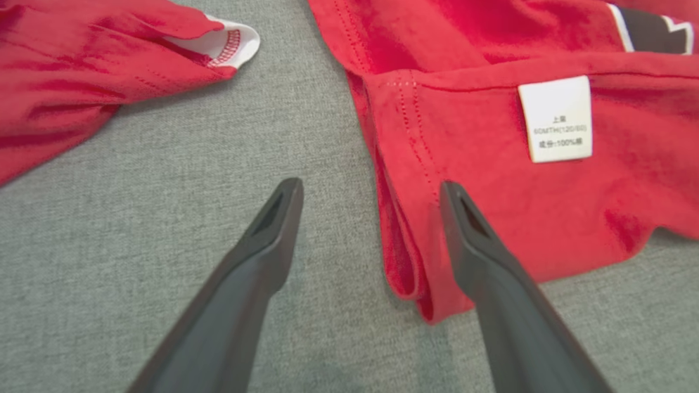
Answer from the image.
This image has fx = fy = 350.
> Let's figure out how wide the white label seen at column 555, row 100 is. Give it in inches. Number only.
1.1
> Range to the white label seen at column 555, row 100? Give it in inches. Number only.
5.3
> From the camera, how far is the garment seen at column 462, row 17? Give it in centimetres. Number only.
16.5
